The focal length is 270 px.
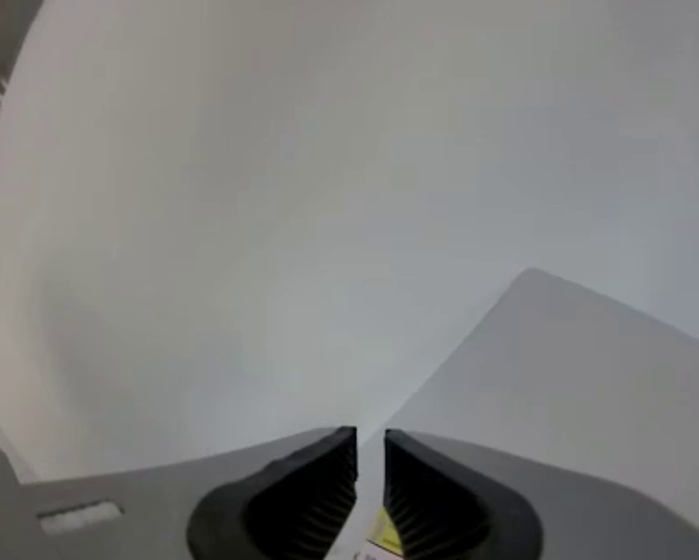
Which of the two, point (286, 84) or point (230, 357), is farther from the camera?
point (230, 357)

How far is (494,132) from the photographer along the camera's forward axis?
13.59 inches

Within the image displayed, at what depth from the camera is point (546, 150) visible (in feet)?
1.099

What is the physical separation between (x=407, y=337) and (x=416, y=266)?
0.400 ft

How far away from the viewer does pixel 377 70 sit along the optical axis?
0.353 metres

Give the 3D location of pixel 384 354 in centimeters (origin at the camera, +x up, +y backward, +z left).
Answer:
(-12.8, -45.2, -6.0)

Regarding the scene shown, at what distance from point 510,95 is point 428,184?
193 millimetres

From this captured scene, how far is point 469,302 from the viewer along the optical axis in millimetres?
408

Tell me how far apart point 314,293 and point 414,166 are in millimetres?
253

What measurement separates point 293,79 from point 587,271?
571 mm

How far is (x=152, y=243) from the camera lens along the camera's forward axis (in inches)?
18.89

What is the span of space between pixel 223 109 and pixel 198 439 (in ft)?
2.478

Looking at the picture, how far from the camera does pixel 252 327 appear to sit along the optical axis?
19.04 inches

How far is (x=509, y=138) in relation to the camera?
34.3cm

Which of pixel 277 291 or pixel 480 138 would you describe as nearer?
pixel 480 138

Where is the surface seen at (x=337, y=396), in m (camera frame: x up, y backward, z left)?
(-0.224, -0.489, 0.024)

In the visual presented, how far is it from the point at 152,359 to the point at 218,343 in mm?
223

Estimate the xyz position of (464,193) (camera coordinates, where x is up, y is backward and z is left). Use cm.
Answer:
(13.1, -37.4, -16.9)

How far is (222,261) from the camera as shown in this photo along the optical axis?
463 mm

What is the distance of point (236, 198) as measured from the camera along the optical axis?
17.04 inches

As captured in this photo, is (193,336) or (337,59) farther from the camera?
(193,336)
